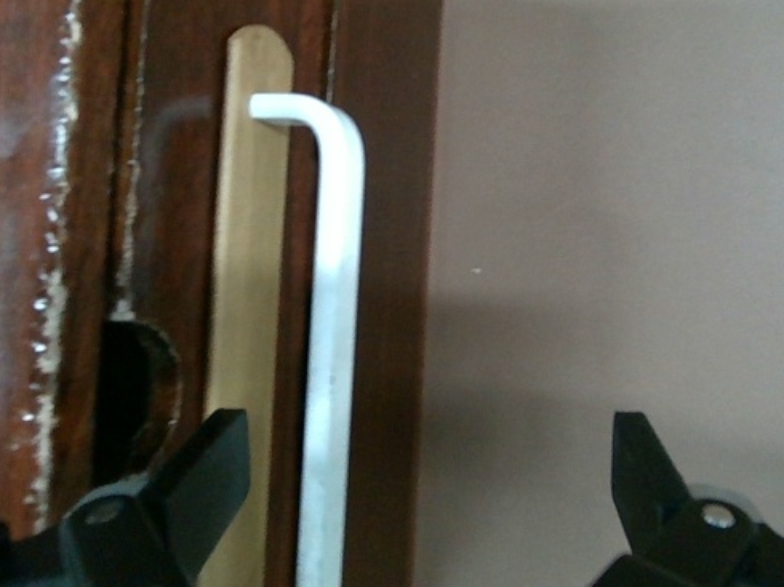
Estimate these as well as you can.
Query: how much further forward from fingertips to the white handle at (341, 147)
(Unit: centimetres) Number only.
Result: 2.1
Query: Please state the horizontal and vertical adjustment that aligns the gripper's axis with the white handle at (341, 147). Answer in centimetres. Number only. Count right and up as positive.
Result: -2.6, 7.9
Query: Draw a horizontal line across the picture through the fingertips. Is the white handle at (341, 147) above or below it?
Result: above
